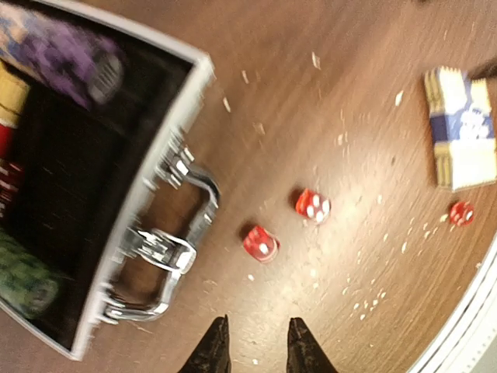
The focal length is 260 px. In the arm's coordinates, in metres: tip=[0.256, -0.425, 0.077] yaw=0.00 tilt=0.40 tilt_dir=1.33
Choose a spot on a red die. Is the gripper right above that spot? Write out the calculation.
Red die: pixel (261, 244)
Spot straight below the gripper: (246, 272)
Error right in the picture ≈ 0.007 m
Error up in the picture ≈ 0.022 m
Picture right, in the arm's axes = (cos(yaw), sin(yaw)) = (cos(0.00), sin(0.00)) = (1.000, 0.000)
Picture up, in the arm's axes = (-sin(yaw), cos(yaw)) = (0.000, 1.000)
Move = error right · picture right + error up · picture up = 0.007 · (1.000, 0.000) + 0.022 · (0.000, 1.000) = (0.007, 0.022) m
Goal = tip + move = (0.256, -0.425) + (0.007, 0.022) = (0.263, -0.403) m
Distance to move = √(0.007² + 0.022²) = 0.023 m
Lined up (within 0.02 m)? 0.023 ≥ 0.02, so no
